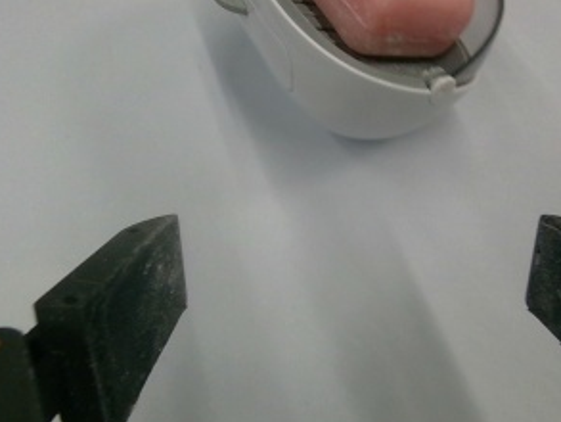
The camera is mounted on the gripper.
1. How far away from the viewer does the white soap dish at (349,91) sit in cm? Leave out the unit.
13.4
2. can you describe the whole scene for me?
a white, rounded container sits at the top of the view on a plain pale surface, with a smooth pink block that looks like a bar of soap inside it. the dark, worn gripper fingers show at the left and right edges, with nothing between them. the rest of the surface is empty apart from some soft shadows and reflections.
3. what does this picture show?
it's a gripper's view of a pale surface with a white holder at the top that has a pink, soap-like bar in it.
